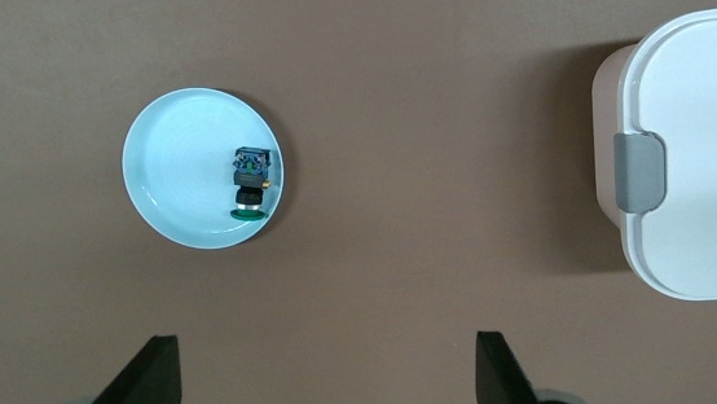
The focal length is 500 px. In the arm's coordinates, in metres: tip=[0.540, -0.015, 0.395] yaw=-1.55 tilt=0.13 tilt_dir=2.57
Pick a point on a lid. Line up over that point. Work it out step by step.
Lid: pixel (696, 82)
Going straight down, the gripper lands at: (379, 138)
Gap right in the picture: about 0.249 m
Gap up in the picture: about 0.069 m
Picture right, in the arm's axes = (cos(yaw), sin(yaw)) = (cos(-1.55), sin(-1.55)) = (0.021, -1.000)
Picture up, in the arm's axes = (-sin(yaw), cos(yaw)) = (1.000, 0.021)
Move = gap right * picture right + gap up * picture up = 0.249 * (0.021, -1.000) + 0.069 * (1.000, 0.021) = (0.074, -0.248) m
Target = tip + move = (0.540, -0.015) + (0.074, -0.248) = (0.614, -0.263) m
Distance to move = sqrt(0.074^2 + (-0.248)^2) = 0.259 m
Lined up already (within 0.02 m)? 0.259 >= 0.02, so no
